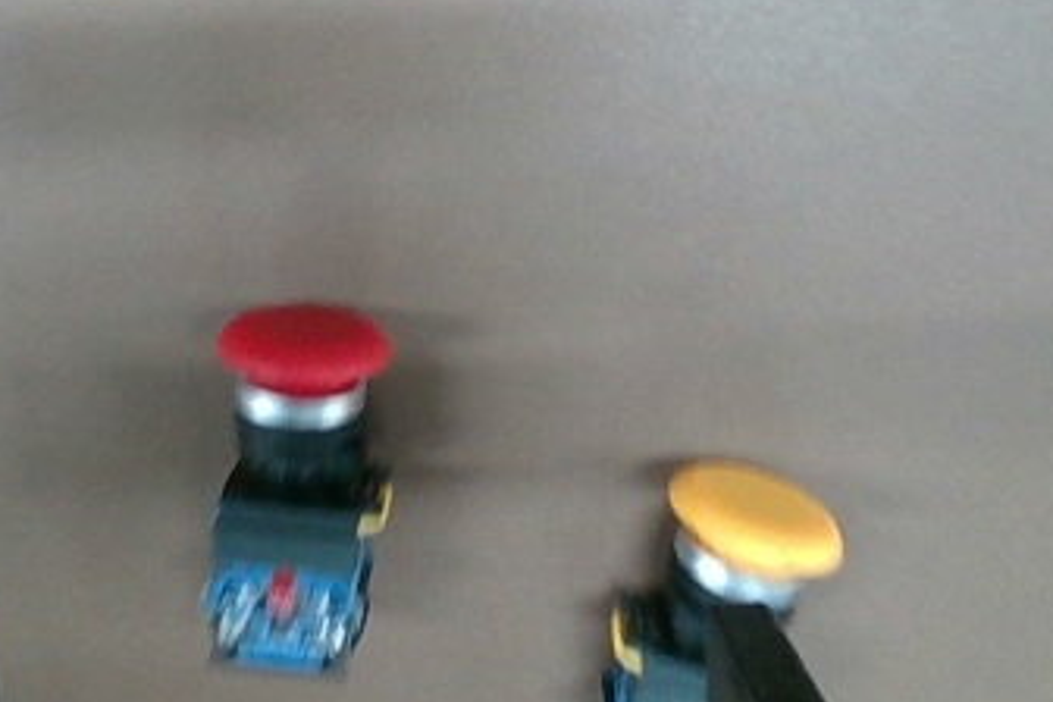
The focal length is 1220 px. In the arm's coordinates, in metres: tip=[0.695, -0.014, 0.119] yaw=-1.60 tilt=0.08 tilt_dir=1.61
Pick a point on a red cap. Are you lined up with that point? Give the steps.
Red cap: at (308, 352)
Going straight down, the gripper lands at: (422, 378)
Offset right in the image ≈ -0.022 m
Offset up in the image ≈ 0.013 m
Image right, in the arm's axes = (cos(yaw), sin(yaw)) = (cos(-1.60), sin(-1.60)) = (-0.029, -1.000)
Image up, in the arm's axes = (-sin(yaw), cos(yaw)) = (1.000, -0.029)
Move = offset right * image right + offset up * image up = -0.022 * (-0.029, -1.000) + 0.013 * (1.000, -0.029) = (0.014, 0.022) m
Target = tip + move = (0.695, -0.014) + (0.014, 0.022) = (0.709, 0.008) m
Distance to move = sqrt(0.014^2 + 0.022^2) = 0.026 m
Lined up (within 0.02 m)? 0.026 >= 0.02, so no
